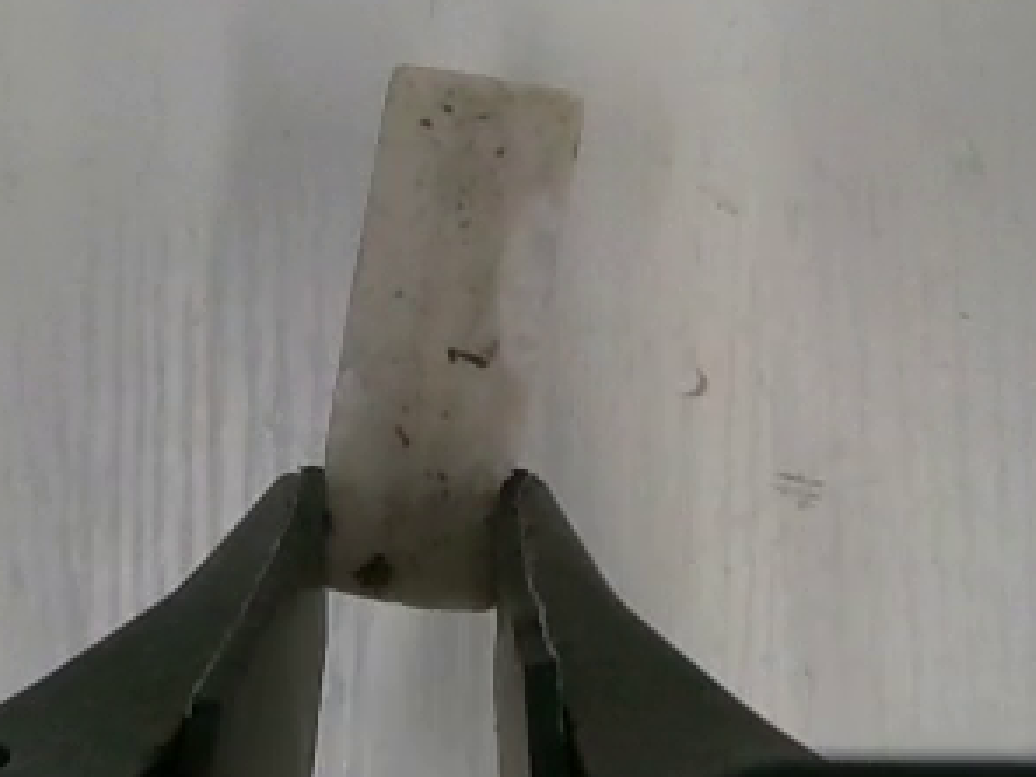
Side to side, the width of the small smudged white block is about 0.8 inches.
Measured end to end, the small smudged white block is approximately 2.1 inches.
The depth of the small smudged white block is 5.6 inches.
